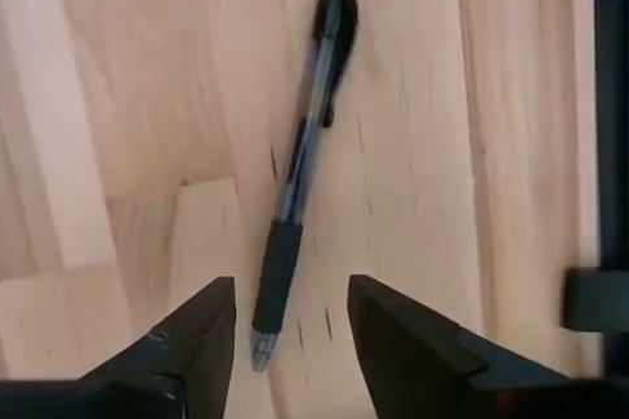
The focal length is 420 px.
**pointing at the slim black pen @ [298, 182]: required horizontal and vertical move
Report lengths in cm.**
right 0.5 cm; up 2.0 cm

